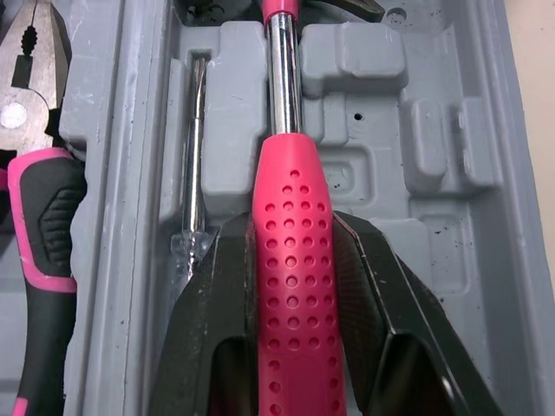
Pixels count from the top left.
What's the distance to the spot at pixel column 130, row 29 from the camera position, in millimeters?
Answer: roughly 111 mm
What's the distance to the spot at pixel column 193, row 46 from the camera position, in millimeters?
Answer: roughly 114 mm
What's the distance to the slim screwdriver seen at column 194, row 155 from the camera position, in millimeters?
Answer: roughly 104 mm
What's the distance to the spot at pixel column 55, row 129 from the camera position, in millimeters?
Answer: roughly 109 mm
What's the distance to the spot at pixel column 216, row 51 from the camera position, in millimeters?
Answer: roughly 113 mm
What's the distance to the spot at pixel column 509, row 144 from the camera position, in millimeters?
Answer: roughly 99 mm
